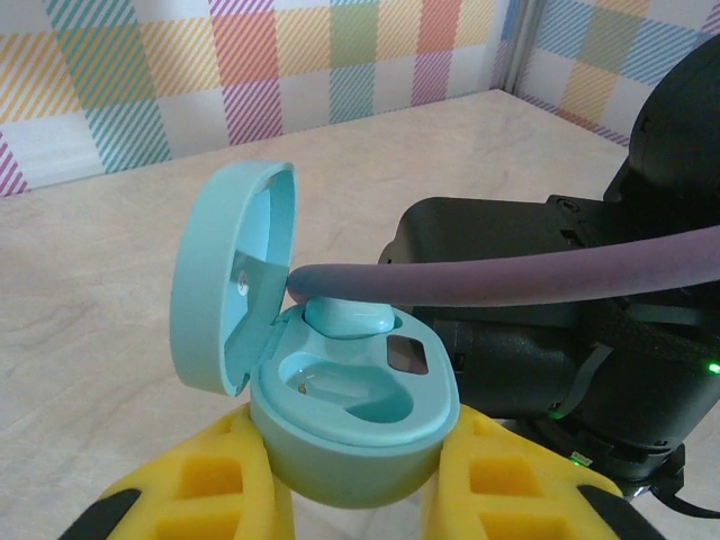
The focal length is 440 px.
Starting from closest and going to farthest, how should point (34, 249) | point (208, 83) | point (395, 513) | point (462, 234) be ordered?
point (462, 234), point (395, 513), point (34, 249), point (208, 83)

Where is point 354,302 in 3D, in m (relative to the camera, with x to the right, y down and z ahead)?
(0.000, 0.006, 0.091)

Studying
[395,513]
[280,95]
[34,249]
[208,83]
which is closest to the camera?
[395,513]

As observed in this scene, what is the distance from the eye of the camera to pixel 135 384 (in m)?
0.346

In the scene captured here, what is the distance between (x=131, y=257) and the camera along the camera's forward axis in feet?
1.496

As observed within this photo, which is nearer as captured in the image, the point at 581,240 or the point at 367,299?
the point at 367,299

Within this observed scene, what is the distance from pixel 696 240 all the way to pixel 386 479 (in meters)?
0.057

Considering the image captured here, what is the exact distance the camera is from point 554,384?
0.127 meters

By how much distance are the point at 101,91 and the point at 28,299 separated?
27.7cm

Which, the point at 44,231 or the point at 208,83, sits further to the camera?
the point at 208,83

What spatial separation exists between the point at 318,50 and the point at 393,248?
1.996 feet

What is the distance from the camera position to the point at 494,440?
72 millimetres

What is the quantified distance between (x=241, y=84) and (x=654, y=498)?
64.3 centimetres

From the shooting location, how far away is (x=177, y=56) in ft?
1.828

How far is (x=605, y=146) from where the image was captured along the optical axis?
0.711 meters

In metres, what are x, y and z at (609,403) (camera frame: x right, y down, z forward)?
(0.087, 0.045, 0.148)

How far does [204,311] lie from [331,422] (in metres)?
0.026

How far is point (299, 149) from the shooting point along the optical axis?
64.8cm

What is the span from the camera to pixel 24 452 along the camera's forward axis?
0.989 ft

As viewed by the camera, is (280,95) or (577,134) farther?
(577,134)

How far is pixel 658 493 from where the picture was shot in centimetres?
17.3

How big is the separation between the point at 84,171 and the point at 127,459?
1.383 feet

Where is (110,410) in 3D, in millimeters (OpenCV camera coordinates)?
(-182, 104, 328)
